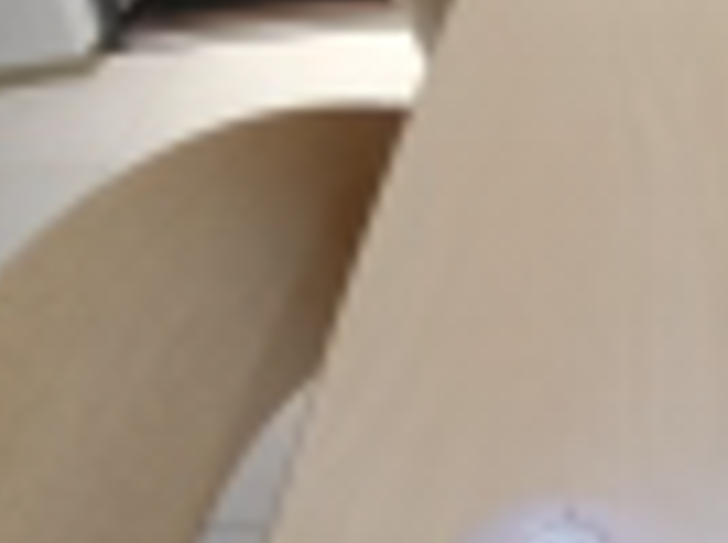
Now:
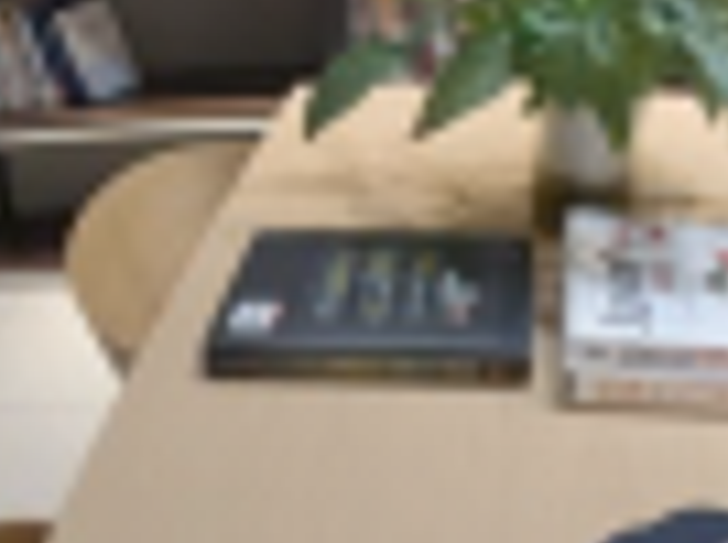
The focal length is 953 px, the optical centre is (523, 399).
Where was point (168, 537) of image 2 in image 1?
[617, 79]
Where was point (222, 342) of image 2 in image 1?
out of view
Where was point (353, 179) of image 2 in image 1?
out of view
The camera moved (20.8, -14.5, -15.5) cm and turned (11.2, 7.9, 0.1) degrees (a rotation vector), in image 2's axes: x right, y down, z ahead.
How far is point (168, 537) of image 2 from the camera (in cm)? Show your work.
Same point in image 1: (617, 79)
Lens distortion: too large to triangulate
Depth ≈ 56.7 cm
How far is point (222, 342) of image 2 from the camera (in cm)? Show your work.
Same point in image 1: out of view, so can't triangulate
Depth ≈ 68.6 cm
